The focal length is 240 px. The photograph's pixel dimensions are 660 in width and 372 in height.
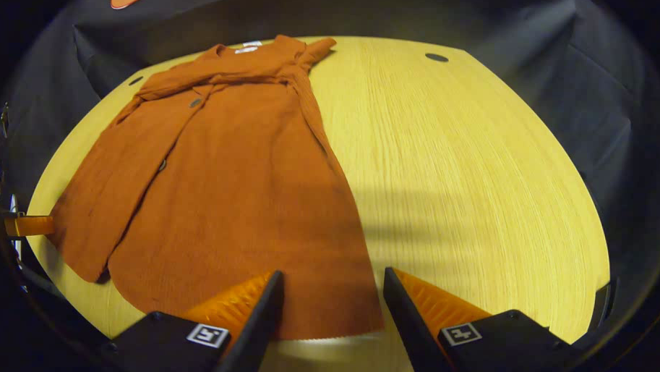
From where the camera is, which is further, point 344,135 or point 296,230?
point 344,135

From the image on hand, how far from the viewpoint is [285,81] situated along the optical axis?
305 millimetres

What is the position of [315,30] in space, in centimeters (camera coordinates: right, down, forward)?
(-4.1, -47.4, 49.6)

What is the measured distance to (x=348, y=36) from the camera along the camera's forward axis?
51.2 cm

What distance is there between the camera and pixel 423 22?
0.43 m

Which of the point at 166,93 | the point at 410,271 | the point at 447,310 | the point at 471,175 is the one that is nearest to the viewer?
the point at 447,310

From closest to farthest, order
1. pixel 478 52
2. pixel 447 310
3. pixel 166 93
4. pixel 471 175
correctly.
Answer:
pixel 447 310
pixel 471 175
pixel 166 93
pixel 478 52

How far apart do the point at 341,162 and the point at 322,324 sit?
0.16 meters

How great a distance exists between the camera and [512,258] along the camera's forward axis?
0.462 ft

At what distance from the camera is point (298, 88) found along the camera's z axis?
0.29m

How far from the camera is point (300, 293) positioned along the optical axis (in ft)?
0.45

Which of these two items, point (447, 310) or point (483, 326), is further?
point (447, 310)

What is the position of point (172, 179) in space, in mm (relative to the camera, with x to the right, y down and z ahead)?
(-163, -6, 200)

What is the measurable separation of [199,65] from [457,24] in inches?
25.79

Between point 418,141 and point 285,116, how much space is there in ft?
0.50

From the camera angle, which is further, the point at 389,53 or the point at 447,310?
the point at 389,53

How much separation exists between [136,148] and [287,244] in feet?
0.86

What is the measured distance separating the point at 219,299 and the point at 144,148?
257mm

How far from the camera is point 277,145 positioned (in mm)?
228

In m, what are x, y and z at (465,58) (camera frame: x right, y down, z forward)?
(0.351, -0.376, 0.442)

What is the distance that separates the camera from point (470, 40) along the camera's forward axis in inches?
17.59

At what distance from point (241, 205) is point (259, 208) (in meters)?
0.02

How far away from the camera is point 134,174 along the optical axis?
0.658ft
